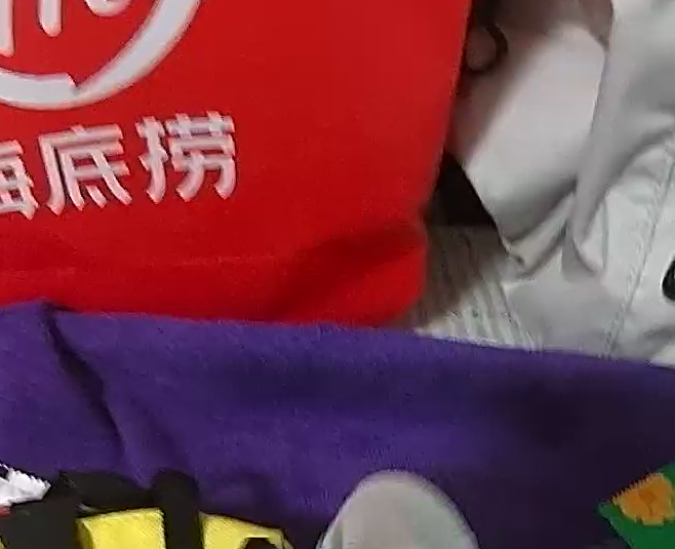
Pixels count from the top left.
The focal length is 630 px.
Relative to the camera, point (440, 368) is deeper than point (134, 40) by 4.7 centimeters.
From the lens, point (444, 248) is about 29.1 centimeters away.
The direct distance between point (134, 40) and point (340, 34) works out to 5.5 centimeters.
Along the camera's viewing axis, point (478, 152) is 21.7 centimeters out.
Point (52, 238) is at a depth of 19.4 centimeters.
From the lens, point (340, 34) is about 16.4 centimeters away.
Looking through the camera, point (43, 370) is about 19.6 centimeters away.
